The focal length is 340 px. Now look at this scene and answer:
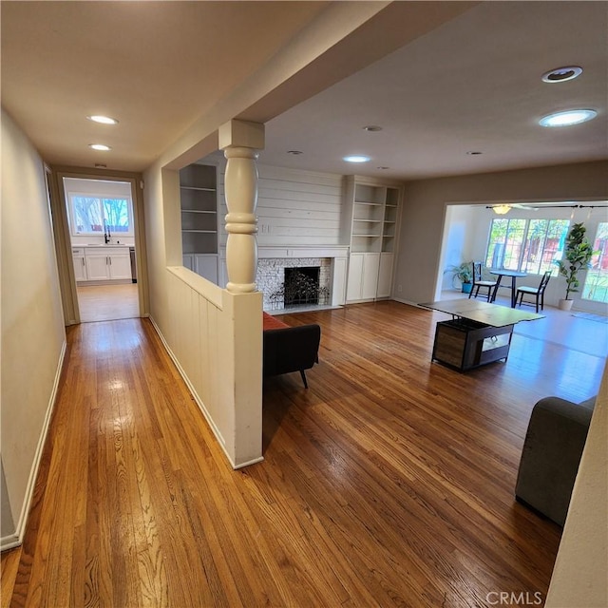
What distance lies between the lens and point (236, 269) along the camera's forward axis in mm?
1936

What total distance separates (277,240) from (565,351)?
4.46m

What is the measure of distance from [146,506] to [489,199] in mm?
5725

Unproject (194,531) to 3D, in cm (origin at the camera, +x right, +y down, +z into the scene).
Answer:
(-56, 116, 171)

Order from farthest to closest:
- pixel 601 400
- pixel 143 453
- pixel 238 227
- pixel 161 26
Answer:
pixel 143 453 > pixel 238 227 > pixel 161 26 > pixel 601 400

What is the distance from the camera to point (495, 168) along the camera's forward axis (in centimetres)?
479

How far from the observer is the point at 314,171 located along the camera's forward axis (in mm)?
5781

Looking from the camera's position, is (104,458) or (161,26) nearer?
(161,26)

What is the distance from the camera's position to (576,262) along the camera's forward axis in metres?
6.75

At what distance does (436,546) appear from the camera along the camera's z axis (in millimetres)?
1672

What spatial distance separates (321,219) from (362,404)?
13.3ft

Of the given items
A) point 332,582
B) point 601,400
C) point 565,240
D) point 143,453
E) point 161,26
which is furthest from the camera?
point 565,240

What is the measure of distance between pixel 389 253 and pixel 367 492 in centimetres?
567

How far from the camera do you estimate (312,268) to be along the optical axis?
6.30 meters

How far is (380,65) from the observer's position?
5.97ft

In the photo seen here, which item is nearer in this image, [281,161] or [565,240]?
[281,161]

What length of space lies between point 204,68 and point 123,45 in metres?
0.34

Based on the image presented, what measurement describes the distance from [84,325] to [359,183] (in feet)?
16.8

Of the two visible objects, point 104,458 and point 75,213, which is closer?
point 104,458

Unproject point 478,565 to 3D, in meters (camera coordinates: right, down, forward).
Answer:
(0.82, 1.23, 1.58)

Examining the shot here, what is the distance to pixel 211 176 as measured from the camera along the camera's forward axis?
5.10 metres

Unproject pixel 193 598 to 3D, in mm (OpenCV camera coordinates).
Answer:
(-463, 1229, 1404)

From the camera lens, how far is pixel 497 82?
2.00m
